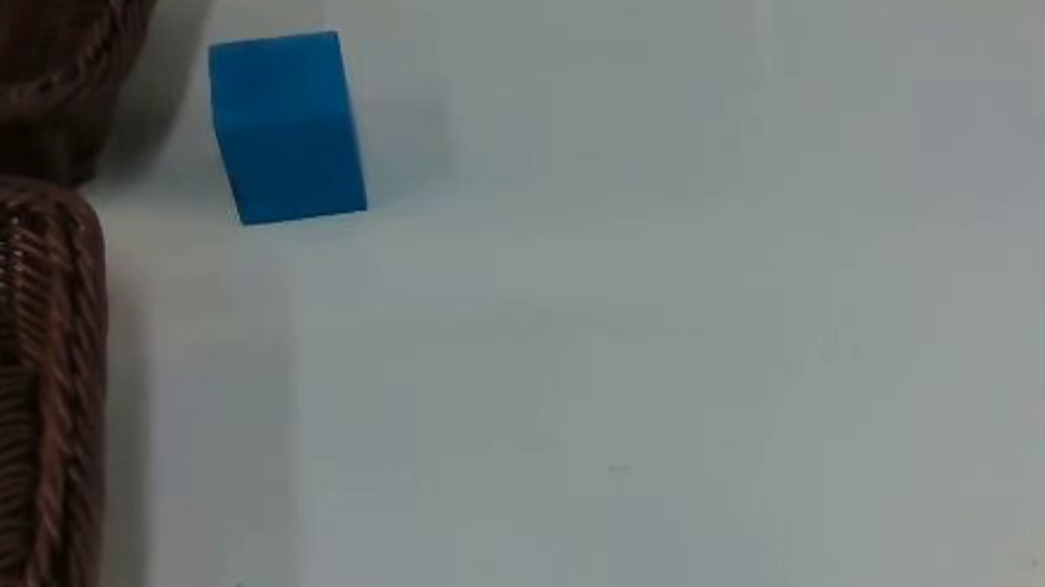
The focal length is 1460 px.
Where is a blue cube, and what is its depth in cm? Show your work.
Position in the image: (288, 128)
Edge pixels: (272, 39), (298, 219)
Size in pixels = √((298 - 272)² + (219 - 39)²) = 182 px
True size ≈ 6.7 cm
Distance from the camera = focal length × true size / size in pixels = 1460 × 6.7 / 182 = 53.7 cm
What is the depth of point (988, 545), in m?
0.46
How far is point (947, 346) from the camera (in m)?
0.52
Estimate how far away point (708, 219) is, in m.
0.56
